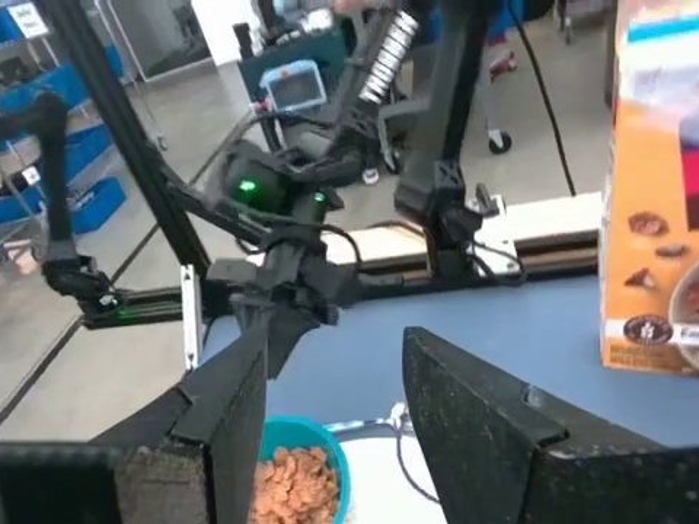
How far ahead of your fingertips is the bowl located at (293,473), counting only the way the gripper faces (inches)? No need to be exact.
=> 10 in
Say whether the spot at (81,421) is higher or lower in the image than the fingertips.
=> lower
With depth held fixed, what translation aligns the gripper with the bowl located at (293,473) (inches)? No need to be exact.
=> left 0 in, down 11 in
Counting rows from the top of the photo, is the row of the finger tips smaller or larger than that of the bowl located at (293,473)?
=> smaller
